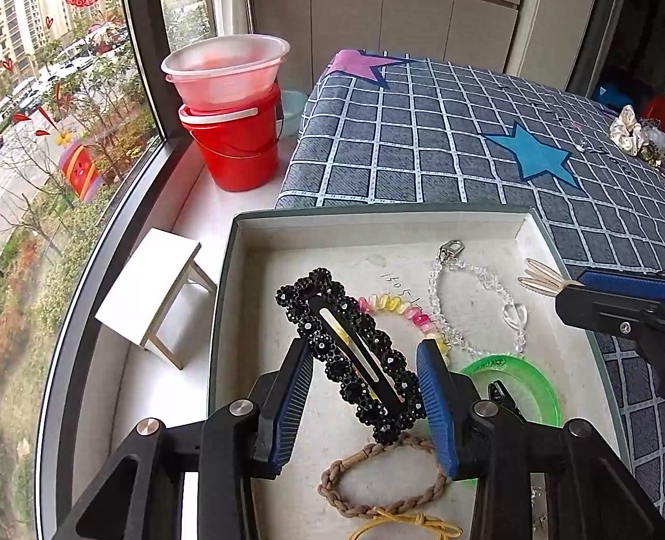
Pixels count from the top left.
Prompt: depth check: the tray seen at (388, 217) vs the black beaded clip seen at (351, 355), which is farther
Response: tray

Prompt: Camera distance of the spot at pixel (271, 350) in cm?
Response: 17.6

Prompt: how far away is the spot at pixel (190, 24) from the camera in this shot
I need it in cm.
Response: 88.9

